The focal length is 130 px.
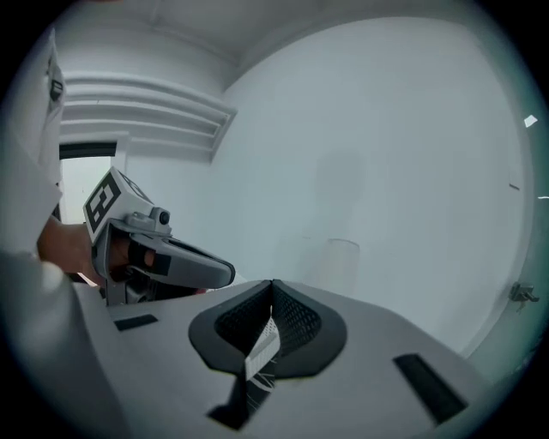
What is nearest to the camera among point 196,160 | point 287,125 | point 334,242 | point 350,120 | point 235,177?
point 334,242

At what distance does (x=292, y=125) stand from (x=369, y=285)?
961 mm

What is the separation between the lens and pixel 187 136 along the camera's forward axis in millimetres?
1106

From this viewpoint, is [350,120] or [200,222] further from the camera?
[200,222]

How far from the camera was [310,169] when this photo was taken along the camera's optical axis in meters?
0.66

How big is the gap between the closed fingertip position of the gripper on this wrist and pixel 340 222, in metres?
0.57

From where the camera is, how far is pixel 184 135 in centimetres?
107.2

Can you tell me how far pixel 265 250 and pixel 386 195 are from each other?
2.555 feet

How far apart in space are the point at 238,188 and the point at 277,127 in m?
0.56

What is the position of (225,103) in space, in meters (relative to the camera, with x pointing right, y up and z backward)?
(-0.459, 1.037, -0.900)

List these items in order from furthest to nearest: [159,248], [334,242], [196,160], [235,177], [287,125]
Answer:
[196,160]
[235,177]
[287,125]
[334,242]
[159,248]

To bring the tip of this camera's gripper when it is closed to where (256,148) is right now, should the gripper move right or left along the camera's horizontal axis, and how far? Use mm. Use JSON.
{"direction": "left", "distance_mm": 133}

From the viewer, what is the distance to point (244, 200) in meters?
1.00

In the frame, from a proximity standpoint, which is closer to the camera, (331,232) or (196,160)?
(331,232)

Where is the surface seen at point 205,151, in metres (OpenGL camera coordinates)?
(-0.817, 0.773, -1.299)

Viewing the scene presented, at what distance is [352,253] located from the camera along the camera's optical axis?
1.074ft

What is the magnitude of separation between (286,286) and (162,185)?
59.95 inches

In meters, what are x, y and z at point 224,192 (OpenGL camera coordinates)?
(-0.499, 0.247, -1.191)

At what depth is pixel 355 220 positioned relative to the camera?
53.7 centimetres

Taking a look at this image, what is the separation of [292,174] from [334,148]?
0.27 meters

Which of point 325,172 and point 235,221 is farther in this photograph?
point 235,221

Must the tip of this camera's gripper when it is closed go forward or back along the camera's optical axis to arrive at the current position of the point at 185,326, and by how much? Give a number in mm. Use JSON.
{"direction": "back", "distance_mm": 68}

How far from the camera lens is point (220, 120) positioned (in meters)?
1.09

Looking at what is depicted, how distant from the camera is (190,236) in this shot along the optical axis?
1317 millimetres

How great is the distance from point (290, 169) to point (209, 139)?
1222mm

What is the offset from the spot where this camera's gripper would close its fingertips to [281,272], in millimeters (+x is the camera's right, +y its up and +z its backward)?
(45, -308, -719)

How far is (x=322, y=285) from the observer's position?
0.36 m
